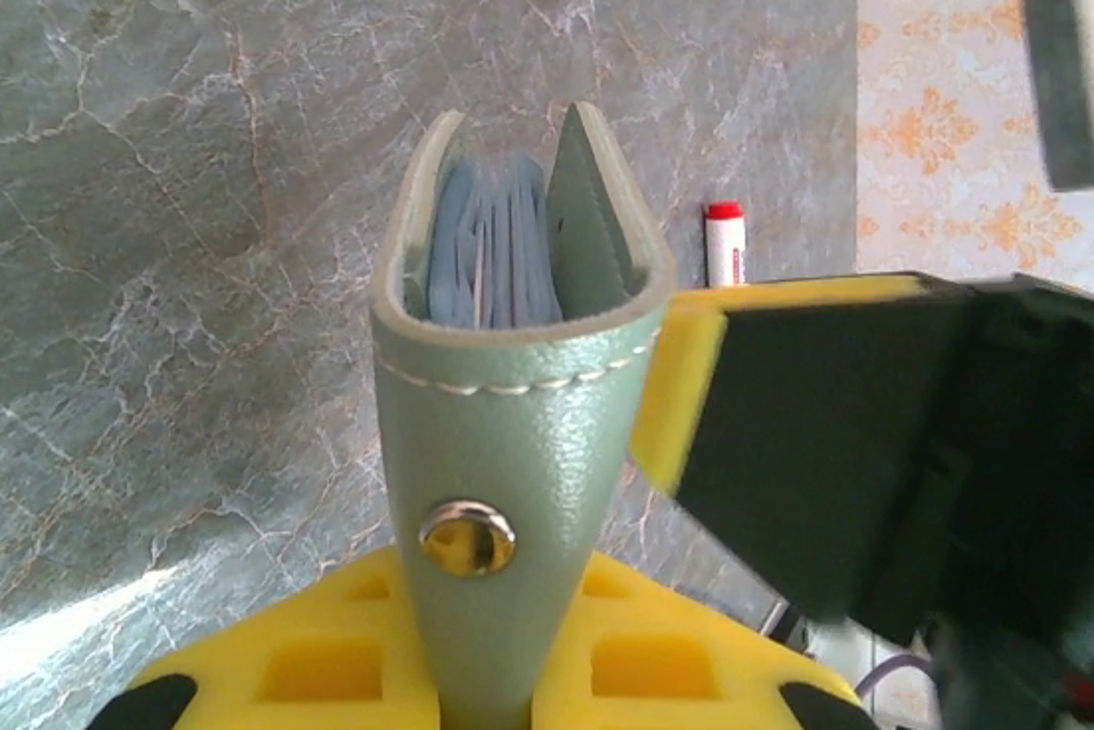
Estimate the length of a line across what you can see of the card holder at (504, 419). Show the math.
True size: about 1.9 cm
Edges: (376, 398), (620, 469)
Size in pixels = sqrt((620 - 376)^2 + (469 - 398)^2) = 254 px
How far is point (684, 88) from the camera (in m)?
0.31
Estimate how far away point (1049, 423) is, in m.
0.12
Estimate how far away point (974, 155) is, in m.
0.52
